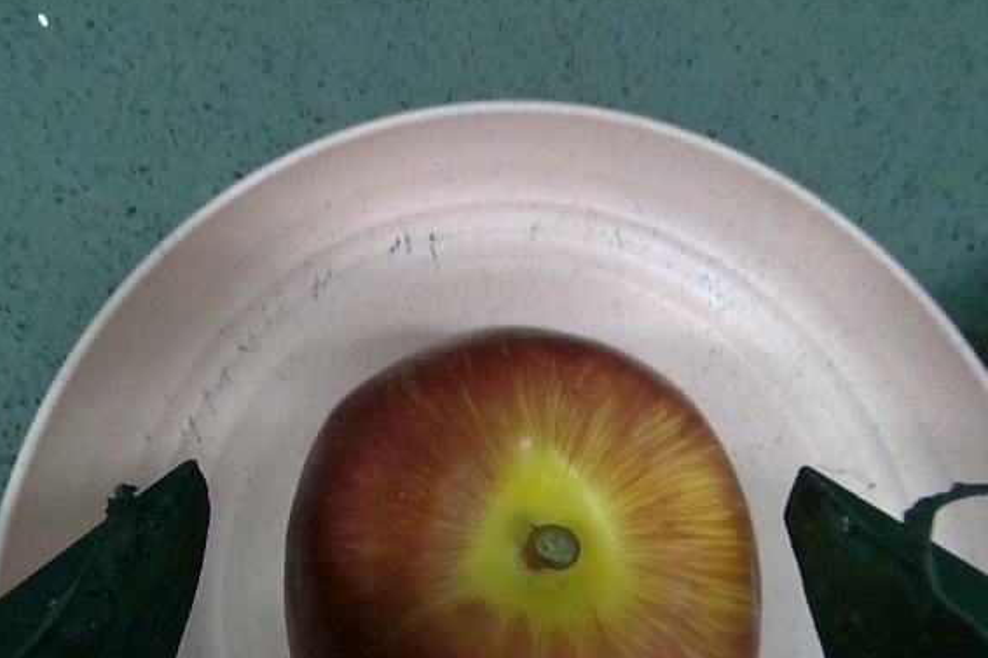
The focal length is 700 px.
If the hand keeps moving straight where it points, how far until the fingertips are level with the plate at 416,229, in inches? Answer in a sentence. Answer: The gripper's remaining advance to be level with the plate at 416,229 is 3.7 inches.
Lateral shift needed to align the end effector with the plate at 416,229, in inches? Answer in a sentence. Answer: The lateral shift required before the jaws line up with the plate at 416,229 is 0.5 inches to the left.
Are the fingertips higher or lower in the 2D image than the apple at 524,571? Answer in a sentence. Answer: The fingertips are higher in the 2D image.
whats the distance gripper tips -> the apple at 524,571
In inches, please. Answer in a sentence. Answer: The distance separating the apple at 524,571 from the fingertips is 0.5 inches.
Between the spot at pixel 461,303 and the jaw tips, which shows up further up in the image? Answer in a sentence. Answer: The spot at pixel 461,303 is further up in the image.
